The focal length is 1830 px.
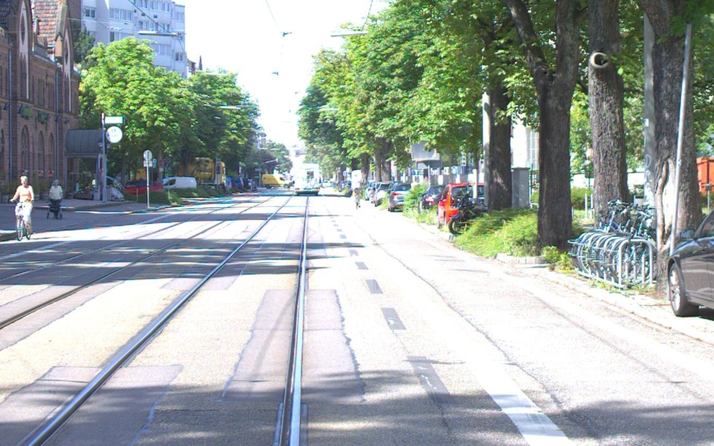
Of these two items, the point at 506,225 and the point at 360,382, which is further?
the point at 506,225

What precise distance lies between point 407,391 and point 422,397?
38 cm

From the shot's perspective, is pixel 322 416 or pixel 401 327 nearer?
pixel 322 416

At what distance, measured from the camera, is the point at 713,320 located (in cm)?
1979

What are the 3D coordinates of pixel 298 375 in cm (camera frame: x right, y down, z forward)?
(-44, 114, 1379)

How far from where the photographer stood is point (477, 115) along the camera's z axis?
52437 mm

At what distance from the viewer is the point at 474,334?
57.4 feet

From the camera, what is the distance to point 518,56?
146 ft

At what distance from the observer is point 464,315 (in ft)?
65.1

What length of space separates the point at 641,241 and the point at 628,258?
0.28 metres

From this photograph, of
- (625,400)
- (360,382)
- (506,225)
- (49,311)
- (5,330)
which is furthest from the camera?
(506,225)

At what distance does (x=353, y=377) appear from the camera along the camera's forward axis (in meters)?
13.6

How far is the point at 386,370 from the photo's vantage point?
1410 centimetres

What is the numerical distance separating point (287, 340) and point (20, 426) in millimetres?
5789

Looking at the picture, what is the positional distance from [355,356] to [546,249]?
66.6ft

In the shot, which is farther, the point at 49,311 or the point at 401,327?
the point at 49,311

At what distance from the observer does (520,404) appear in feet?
39.9

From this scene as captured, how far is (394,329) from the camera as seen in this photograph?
58.7ft

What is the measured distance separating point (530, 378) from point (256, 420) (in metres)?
3.14

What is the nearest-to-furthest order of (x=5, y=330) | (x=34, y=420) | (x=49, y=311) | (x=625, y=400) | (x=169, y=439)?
(x=169, y=439) < (x=34, y=420) < (x=625, y=400) < (x=5, y=330) < (x=49, y=311)

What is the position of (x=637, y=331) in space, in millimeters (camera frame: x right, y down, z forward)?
(2784, 1069, 18205)

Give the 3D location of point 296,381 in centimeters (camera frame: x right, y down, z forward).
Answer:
(-44, 115, 1331)

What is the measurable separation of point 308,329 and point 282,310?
2134 mm
